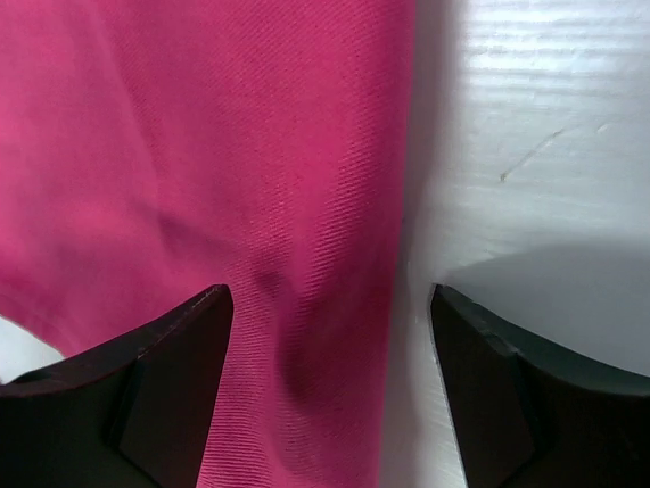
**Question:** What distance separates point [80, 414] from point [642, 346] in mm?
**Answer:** I'd say 135 mm.

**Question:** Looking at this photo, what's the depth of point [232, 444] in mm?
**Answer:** It's about 173 mm away.

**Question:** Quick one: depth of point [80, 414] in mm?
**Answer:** 64 mm or so.

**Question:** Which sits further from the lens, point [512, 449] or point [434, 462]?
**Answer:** Point [434, 462] is further away.

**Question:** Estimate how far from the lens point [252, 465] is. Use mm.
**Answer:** I'd estimate 169 mm.

